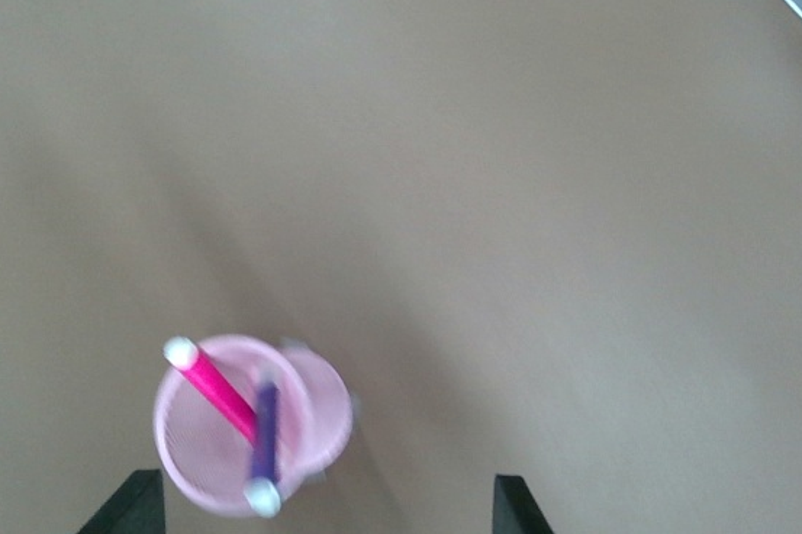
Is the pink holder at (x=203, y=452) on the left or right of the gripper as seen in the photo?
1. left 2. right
1
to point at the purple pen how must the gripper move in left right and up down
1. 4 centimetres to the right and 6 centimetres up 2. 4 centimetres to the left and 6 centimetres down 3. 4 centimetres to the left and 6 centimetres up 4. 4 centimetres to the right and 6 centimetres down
2
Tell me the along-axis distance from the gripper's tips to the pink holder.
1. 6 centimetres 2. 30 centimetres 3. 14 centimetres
3
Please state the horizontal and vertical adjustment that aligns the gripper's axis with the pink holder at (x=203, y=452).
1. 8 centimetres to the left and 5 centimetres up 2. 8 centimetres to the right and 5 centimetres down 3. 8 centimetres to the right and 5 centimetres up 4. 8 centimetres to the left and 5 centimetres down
4
